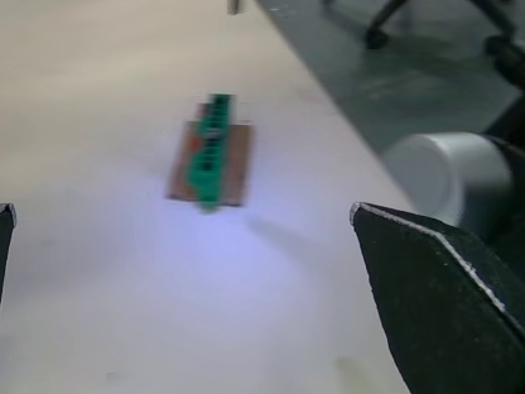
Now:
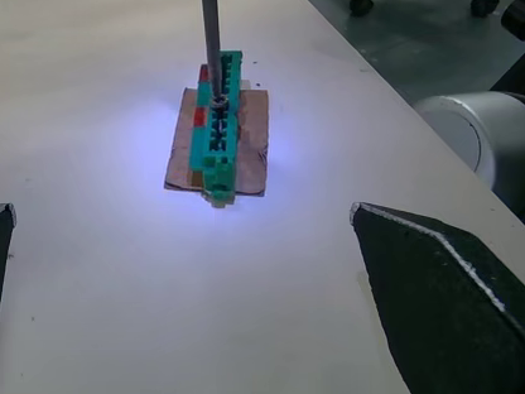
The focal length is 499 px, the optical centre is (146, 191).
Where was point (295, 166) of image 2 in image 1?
[269, 186]
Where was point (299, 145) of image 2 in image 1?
[273, 171]
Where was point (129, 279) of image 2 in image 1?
[132, 266]
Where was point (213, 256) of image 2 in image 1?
[198, 252]
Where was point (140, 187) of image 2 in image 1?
[146, 197]
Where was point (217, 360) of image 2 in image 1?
[194, 326]
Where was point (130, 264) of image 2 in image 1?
[134, 255]
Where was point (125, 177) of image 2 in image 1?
[134, 189]
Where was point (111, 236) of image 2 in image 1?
[121, 234]
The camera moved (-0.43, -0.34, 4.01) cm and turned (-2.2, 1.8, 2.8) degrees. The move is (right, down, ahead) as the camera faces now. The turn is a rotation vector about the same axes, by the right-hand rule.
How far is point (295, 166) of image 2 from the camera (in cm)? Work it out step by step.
Match in image 1: (269, 186)
Lens distortion: small
Corrected for the turn = (269, 186) rotated by (2.2, -1.8, -2.8) degrees = (252, 161)
Disparity in x = 252 - 295 = -43 px
Pixels from centre = 252 - 146 = 106 px
Depth = (focal length * move right - pixels from centre * move ahead) / disparity = (499 * (-0.43) - 106 * 4.01) / (-43) = (-214.57 - 425.06) / (-43) = -639.63 / (-43) = 14.9 cm
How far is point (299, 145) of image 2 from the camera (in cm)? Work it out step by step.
Match in image 1: (273, 171)
Lens distortion: small
Corrected for the turn = (273, 171) rotated by (2.2, -1.8, -2.8) degrees = (255, 146)
Disparity in x = 255 - 299 = -44 px
Pixels from centre = 255 - 146 = 109 px
Depth = (focal length * move right - pixels from centre * move ahead) / disparity = (499 * (-0.43) - 109 * 4.01) / (-44) = (-214.57 - 437.09) / (-44) = -651.66 / (-44) = 14.8 cm
